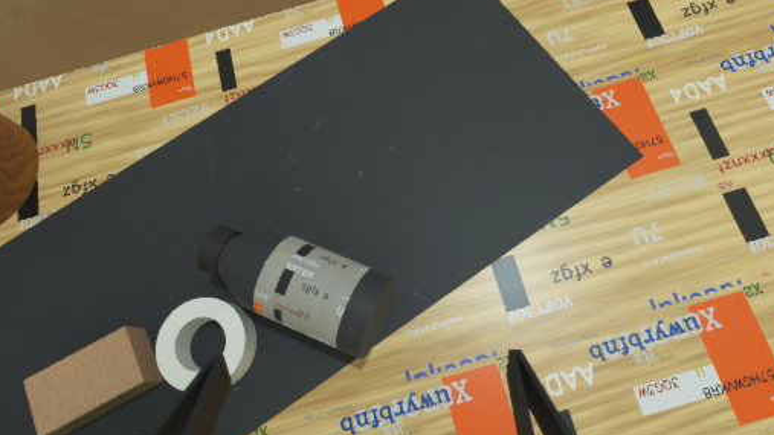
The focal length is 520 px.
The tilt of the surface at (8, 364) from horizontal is 0 degrees.
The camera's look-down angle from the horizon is 72 degrees.
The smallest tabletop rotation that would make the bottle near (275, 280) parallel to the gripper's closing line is 24 degrees.
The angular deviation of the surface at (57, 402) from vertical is 90 degrees.
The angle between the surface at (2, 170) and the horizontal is 88 degrees.
